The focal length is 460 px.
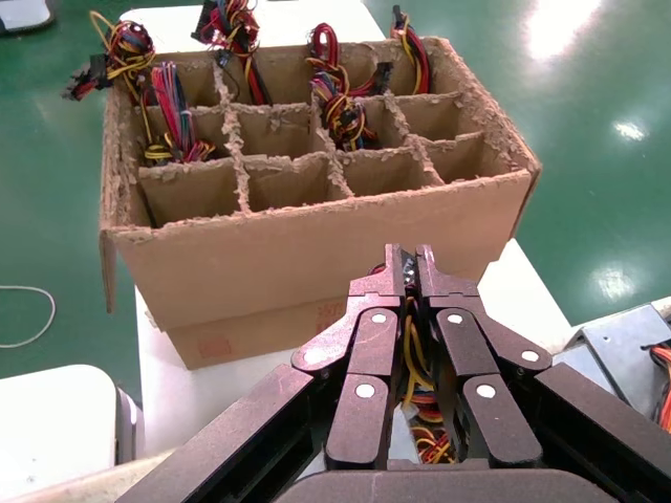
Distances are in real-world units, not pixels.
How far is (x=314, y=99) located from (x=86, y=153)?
1.627m

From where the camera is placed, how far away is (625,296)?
5.050 feet

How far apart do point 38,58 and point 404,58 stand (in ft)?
7.260

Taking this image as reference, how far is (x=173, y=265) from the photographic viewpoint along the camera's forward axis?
0.400 meters

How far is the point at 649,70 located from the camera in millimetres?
2412

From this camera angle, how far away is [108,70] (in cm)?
48.2

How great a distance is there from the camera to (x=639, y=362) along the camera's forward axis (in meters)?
0.309

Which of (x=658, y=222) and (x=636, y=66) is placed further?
(x=636, y=66)

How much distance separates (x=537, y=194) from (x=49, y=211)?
1821 mm

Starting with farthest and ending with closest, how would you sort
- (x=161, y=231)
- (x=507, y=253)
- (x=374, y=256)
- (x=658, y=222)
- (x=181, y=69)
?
(x=658, y=222), (x=507, y=253), (x=181, y=69), (x=374, y=256), (x=161, y=231)

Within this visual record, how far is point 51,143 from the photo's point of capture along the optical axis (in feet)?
6.108

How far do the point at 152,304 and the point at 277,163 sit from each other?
0.571 feet

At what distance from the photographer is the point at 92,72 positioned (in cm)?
49.2

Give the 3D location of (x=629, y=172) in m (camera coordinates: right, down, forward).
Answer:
(1.314, -0.355, 1.924)

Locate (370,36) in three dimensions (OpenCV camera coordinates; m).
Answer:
(0.084, -0.503, 1.067)

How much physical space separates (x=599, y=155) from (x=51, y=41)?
8.471 ft

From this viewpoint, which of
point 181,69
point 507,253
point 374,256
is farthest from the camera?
point 507,253

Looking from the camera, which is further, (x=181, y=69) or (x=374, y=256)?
(x=181, y=69)

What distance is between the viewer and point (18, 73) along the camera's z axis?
2.095 meters

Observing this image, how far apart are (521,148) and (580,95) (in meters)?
2.201

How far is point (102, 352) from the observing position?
1367mm

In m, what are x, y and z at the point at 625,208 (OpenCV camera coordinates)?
(1.208, -0.182, 1.796)

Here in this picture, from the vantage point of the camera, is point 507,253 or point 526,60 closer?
point 507,253
